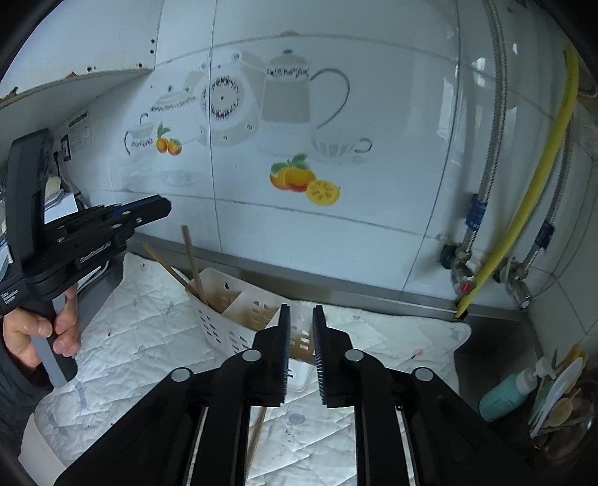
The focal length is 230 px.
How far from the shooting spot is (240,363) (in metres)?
0.07

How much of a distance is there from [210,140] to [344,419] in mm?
465

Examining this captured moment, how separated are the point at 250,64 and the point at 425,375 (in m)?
0.35

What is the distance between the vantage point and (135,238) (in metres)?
0.46

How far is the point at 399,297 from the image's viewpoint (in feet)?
1.15

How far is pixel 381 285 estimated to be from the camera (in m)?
0.36

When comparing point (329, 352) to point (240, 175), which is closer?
point (329, 352)

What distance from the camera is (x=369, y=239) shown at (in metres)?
0.32

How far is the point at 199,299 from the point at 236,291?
0.06 m

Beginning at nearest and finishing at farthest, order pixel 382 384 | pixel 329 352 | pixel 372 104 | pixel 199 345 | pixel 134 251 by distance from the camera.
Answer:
pixel 382 384 → pixel 329 352 → pixel 372 104 → pixel 199 345 → pixel 134 251

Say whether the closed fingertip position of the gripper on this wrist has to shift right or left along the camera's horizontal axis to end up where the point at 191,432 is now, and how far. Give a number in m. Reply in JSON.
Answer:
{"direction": "left", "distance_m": 0.033}

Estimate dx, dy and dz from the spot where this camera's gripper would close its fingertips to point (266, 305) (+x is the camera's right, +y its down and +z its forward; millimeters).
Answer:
(-45, 34, 184)

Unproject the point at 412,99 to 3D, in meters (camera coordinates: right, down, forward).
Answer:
(0.135, -0.183, 0.201)

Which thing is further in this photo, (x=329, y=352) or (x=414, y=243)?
(x=414, y=243)

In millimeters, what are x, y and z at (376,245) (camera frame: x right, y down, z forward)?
(116, -14, 325)

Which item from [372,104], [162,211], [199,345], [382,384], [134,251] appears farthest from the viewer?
[134,251]

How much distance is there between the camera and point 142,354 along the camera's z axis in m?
0.33

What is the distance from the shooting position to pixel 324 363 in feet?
0.25

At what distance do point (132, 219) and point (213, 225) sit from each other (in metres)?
0.25

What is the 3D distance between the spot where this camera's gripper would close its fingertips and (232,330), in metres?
0.18

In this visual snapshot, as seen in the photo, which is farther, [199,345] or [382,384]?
[199,345]

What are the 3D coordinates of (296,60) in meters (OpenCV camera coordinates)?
(-0.002, -0.238, 0.208)

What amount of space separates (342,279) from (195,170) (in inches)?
11.92

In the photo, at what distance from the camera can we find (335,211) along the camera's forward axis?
0.31m

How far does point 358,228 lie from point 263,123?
0.645 feet

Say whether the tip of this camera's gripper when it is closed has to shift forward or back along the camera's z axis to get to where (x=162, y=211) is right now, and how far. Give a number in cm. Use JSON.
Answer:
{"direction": "forward", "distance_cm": 5.3}

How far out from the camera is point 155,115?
286mm
